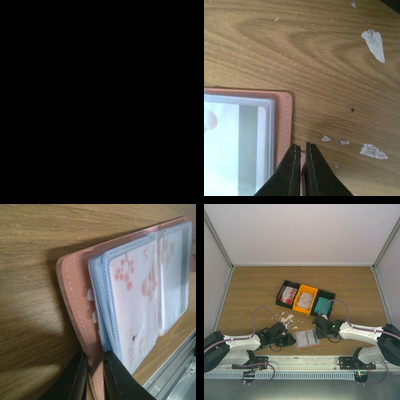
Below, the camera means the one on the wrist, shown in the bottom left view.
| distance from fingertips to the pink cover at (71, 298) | 43 mm |
